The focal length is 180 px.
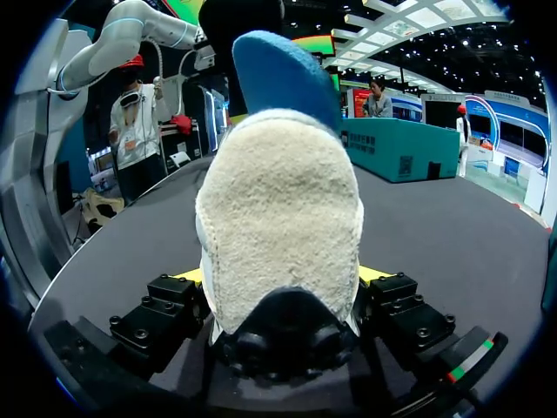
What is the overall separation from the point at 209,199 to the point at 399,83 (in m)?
9.202

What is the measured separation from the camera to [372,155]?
411mm

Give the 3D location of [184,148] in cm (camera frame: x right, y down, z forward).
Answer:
(-126.6, -69.6, 214.5)

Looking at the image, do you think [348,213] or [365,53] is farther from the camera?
[365,53]

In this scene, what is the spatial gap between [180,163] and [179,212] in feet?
6.114

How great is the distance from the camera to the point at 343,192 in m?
0.062

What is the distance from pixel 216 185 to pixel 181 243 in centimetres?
18.4

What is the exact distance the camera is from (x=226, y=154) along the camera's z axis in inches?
2.41

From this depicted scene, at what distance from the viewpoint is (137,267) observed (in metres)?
0.155

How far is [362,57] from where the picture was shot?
17.879 ft

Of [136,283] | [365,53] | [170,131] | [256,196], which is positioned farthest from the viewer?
[365,53]

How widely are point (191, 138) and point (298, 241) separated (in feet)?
8.975

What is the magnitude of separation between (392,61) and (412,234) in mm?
9157

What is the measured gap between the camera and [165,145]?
5.690 feet

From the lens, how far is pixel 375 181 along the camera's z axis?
368 millimetres

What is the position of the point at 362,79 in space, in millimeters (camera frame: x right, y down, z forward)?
(3353, -4953, 5802)

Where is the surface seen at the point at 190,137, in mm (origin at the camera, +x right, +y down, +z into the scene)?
(-1269, -896, 2264)

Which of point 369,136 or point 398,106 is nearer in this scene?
point 369,136

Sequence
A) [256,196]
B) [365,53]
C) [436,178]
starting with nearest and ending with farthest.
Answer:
[256,196] → [436,178] → [365,53]

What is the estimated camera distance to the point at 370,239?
0.609 feet

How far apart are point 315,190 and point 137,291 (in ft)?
0.621

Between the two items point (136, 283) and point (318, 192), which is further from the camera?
point (136, 283)

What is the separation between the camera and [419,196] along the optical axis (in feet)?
0.917
